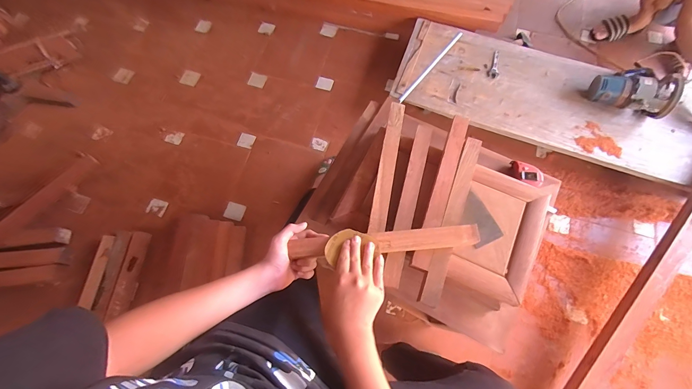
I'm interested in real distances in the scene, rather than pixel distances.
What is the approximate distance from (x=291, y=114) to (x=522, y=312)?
3.798 feet

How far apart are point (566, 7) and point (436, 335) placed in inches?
69.25

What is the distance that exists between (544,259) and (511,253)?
0.670 m

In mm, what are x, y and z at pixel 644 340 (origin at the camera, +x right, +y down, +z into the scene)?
(993, 486, 1025)

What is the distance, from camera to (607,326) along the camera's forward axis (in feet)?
3.149

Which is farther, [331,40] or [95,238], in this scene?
[331,40]

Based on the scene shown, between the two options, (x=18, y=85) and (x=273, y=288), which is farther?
(x=18, y=85)

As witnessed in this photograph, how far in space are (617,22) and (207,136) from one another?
6.575 feet

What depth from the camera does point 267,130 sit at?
1.408 metres

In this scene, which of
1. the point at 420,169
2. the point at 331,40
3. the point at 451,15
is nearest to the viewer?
the point at 420,169

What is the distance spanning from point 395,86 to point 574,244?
0.905 meters

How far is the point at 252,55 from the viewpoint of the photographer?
4.878 feet

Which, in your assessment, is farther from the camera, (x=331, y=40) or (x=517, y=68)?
(x=331, y=40)

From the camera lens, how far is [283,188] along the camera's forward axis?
1262 mm

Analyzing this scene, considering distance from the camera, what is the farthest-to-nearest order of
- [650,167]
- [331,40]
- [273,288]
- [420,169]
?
[331,40]
[650,167]
[420,169]
[273,288]

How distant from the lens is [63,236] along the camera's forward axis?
1.151m

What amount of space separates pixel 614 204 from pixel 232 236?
1459 millimetres

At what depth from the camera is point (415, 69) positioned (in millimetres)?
1280

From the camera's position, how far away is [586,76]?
4.089ft

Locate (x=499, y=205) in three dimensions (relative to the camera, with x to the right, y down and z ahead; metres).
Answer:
(0.305, 0.022, 0.611)

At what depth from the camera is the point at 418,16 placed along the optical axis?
55.24 inches

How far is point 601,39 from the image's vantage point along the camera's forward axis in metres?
1.491

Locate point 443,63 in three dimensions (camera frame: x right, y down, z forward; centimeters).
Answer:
(41.3, -55.1, 129.9)
